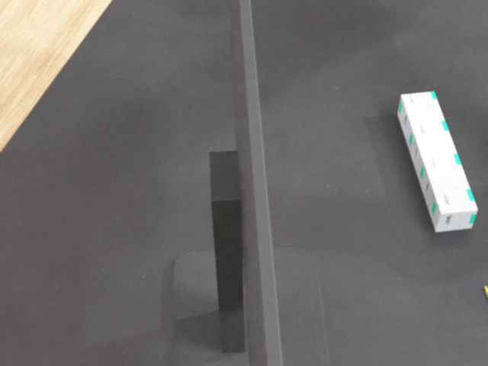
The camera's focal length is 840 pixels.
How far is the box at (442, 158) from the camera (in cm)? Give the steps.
Actual size ≈ 5.4 cm
Edge pixels: (415, 168), (457, 154)
Apparent size = √((457 − 415)² + (168 − 154)²) = 44 px
Depth = focal length × actual size ÷ apparent size = 840 × 5.4 ÷ 44 = 103.1 cm
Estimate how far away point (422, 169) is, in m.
1.05
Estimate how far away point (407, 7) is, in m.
1.29
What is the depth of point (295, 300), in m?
0.95
